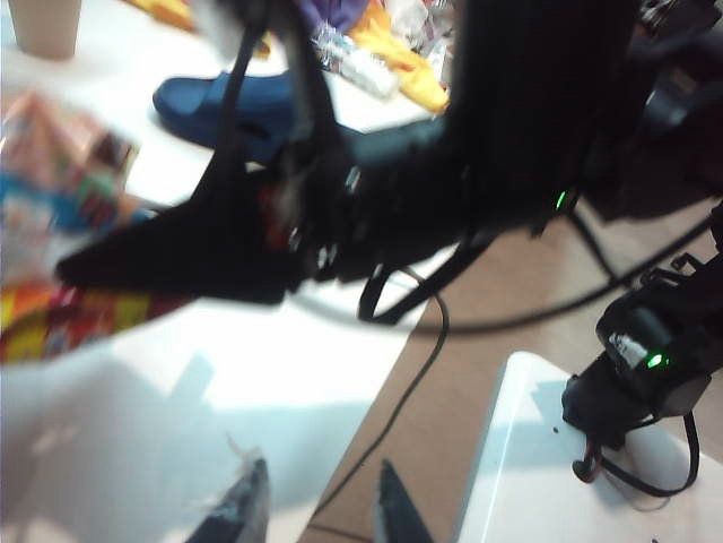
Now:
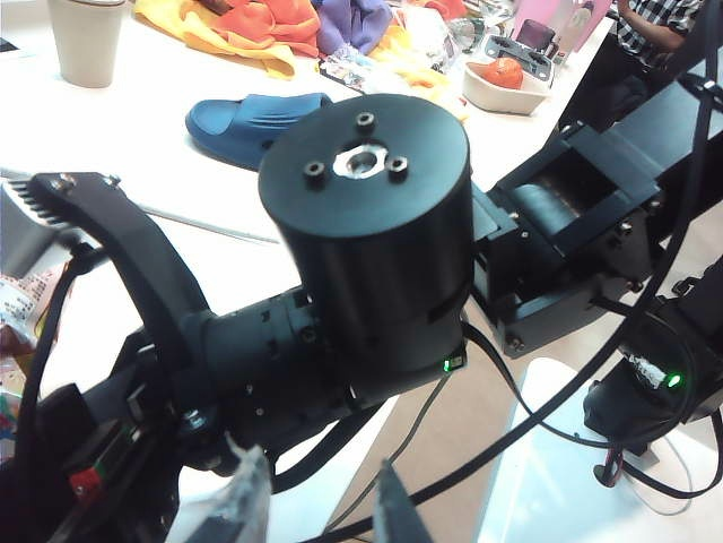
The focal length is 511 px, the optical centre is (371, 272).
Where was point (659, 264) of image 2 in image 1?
moved
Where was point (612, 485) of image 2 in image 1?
[591, 481]
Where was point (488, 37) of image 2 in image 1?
hidden
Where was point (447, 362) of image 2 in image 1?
moved
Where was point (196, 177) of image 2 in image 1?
[163, 159]
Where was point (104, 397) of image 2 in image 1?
moved
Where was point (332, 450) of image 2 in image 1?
moved
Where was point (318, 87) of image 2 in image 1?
hidden
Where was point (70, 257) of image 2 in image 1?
moved
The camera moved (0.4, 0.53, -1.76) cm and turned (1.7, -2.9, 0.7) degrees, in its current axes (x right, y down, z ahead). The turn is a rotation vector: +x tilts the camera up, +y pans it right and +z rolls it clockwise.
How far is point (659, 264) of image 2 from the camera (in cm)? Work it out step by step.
Same point in image 1: it moved, so can't triangulate
Estimated depth ~ 19.2 cm
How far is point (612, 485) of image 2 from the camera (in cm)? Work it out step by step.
Same point in image 1: (591, 481)
Lens distortion: small
Without the rotation = (591, 481) rotated by (-1.7, 2.9, -0.7) degrees = (628, 501)
Shift in x = 628 - 612 = 16 px
Pixels from centre = 628 - 371 = 257 px
Depth = (focal length * move right - pixels from centre * move ahead) / shift = (511 * 0.4 - 257 * (-1.76)) / 16 = (204.4 - (-452.32)) / 16 = 656.72 / 16 = 41.0 cm
